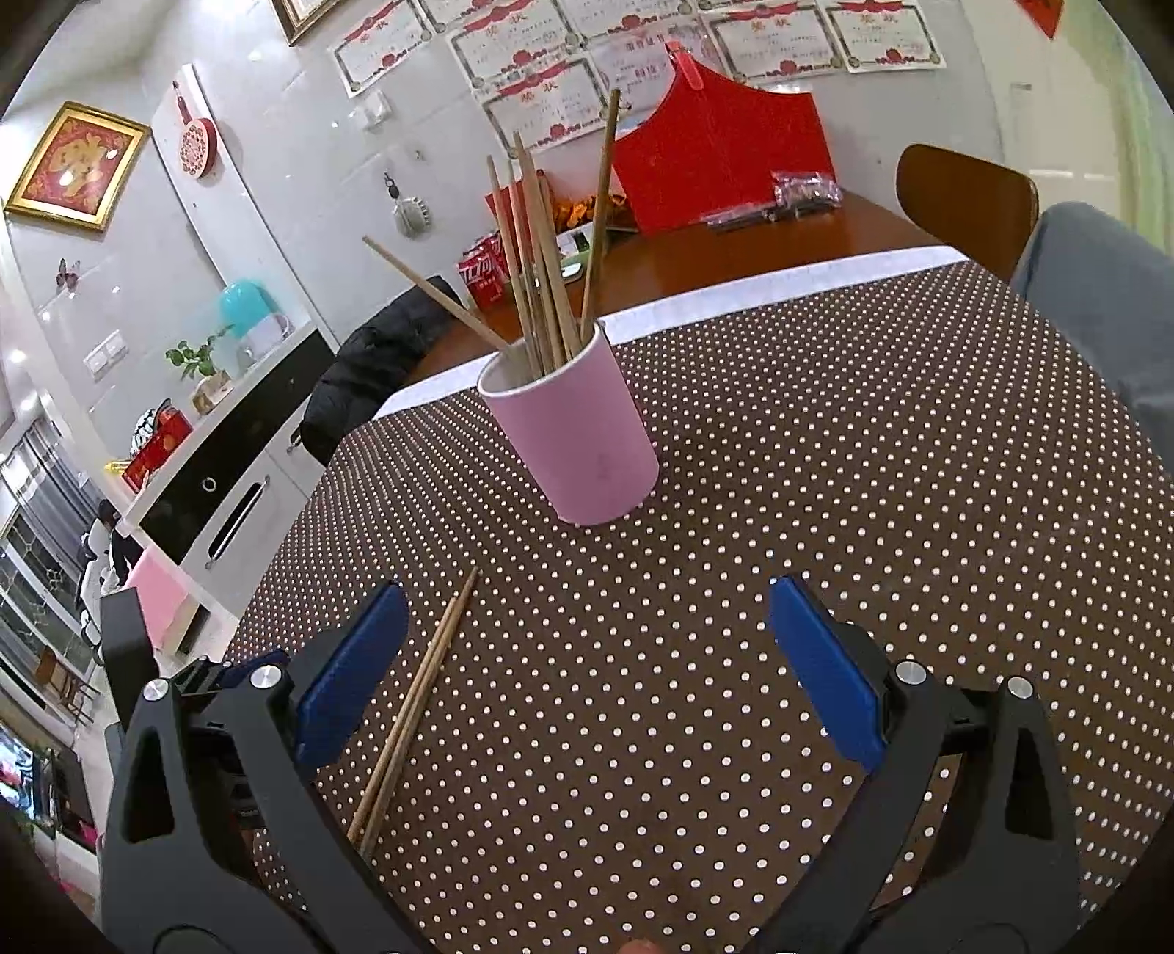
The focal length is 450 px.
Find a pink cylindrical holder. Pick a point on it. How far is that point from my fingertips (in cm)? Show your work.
Where the fingertips would meet: pixel (593, 578), depth ≈ 12.9 cm
Pink cylindrical holder: pixel (572, 425), depth ≈ 24.9 cm
Forward = object depth - fingertip depth = 24.9 - 12.9 = 12.0 cm
Right of the fingertips ≈ -1.0 cm
Down from the fingertips ≈ -5.2 cm
Distance = √(forward² + right² + down²) = √(12.0² + (-1.0)² + (-5.2)²) = 13.1 cm
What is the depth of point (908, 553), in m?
0.184
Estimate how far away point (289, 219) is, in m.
1.046
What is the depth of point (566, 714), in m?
0.202
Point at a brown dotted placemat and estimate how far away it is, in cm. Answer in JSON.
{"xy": [625, 766], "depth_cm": 17.0}
